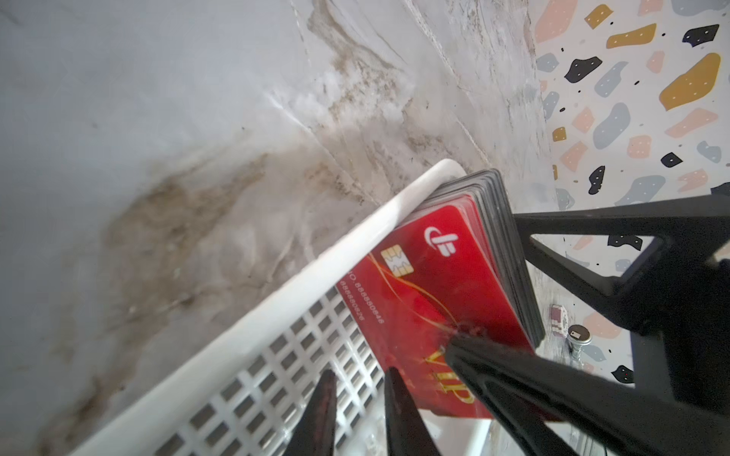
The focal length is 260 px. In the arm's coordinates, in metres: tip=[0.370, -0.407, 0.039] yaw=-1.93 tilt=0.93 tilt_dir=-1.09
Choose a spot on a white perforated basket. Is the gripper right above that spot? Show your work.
White perforated basket: pixel (276, 300)
Going straight down, the gripper lands at: (331, 369)
Error right in the image ~ -0.044 m
Error up in the image ~ 0.031 m
Image right, in the arm's axes = (cos(yaw), sin(yaw)) = (cos(-1.93), sin(-1.93)) = (-0.352, -0.936)
Image up, in the arm's axes = (-sin(yaw), cos(yaw)) = (0.936, -0.352)
Move = error right * image right + error up * image up = -0.044 * (-0.352, -0.936) + 0.031 * (0.936, -0.352) = (0.045, 0.030) m
New position = tip + move = (0.370, -0.407) + (0.045, 0.030) = (0.415, -0.377) m
Length of the move = sqrt(0.045**2 + 0.030**2) = 0.054 m
Lined up (within 0.02 m)? 0.054 >= 0.02, so no
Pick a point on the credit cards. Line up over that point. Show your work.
Credit cards: pixel (446, 284)
Going straight down, the gripper lands at: (331, 369)
Error right in the image ~ 0.016 m
Error up in the image ~ 0.033 m
Image right, in the arm's axes = (cos(yaw), sin(yaw)) = (cos(-1.93), sin(-1.93)) = (-0.352, -0.936)
Image up, in the arm's axes = (-sin(yaw), cos(yaw)) = (0.936, -0.352)
Move = error right * image right + error up * image up = 0.016 * (-0.352, -0.936) + 0.033 * (0.936, -0.352) = (0.025, -0.027) m
New position = tip + move = (0.370, -0.407) + (0.025, -0.027) = (0.395, -0.434) m
Length of the move = sqrt(0.025**2 + (-0.027)**2) = 0.037 m
Lined up to begin with (within 0.02 m)? 0.037 >= 0.02, so no
